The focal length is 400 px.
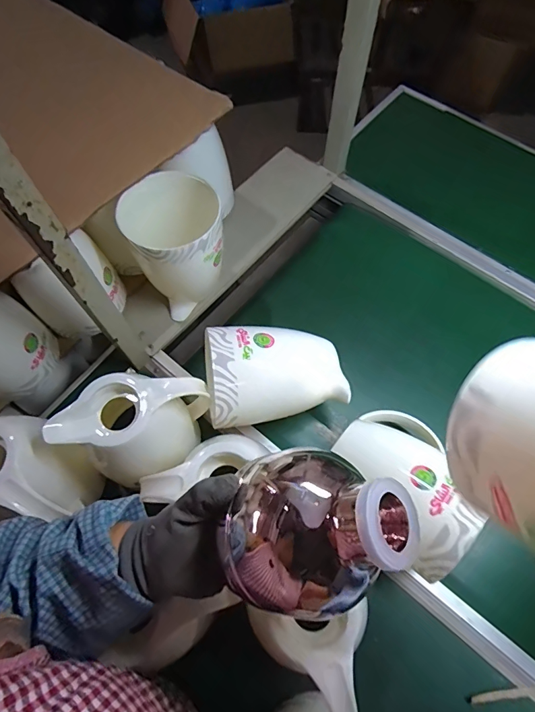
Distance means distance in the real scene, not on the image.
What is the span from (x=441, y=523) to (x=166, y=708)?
32.8cm

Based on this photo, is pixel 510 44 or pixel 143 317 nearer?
pixel 143 317

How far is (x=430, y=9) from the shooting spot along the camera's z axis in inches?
73.24

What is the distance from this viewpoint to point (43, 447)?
47.9 centimetres

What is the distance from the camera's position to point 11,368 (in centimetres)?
59.5

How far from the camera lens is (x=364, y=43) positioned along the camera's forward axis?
0.64 m

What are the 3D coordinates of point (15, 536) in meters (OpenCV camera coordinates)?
(-0.219, 0.158, 0.352)

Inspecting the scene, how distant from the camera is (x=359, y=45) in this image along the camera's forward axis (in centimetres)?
64.3

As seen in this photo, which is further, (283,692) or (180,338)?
(180,338)

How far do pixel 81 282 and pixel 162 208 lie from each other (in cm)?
22.7

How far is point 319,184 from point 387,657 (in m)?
0.83

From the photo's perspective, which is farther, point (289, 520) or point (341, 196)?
point (341, 196)

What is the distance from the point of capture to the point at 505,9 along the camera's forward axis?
5.916 feet

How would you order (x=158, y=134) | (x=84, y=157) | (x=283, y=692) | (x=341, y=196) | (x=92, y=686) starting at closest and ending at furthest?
(x=92, y=686)
(x=283, y=692)
(x=84, y=157)
(x=158, y=134)
(x=341, y=196)

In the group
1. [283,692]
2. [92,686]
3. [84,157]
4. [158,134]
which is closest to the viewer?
[92,686]

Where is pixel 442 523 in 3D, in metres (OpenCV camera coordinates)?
(0.201, 0.192, 0.465)

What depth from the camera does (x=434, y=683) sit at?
0.53m

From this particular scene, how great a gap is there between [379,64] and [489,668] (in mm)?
2451

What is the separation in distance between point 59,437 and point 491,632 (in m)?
0.60

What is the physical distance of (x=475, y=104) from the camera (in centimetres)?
214.3

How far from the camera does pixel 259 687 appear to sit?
55.1 cm

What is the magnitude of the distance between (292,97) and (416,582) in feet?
7.15

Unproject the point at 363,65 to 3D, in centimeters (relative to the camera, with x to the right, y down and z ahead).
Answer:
(16.0, -48.5, 67.5)
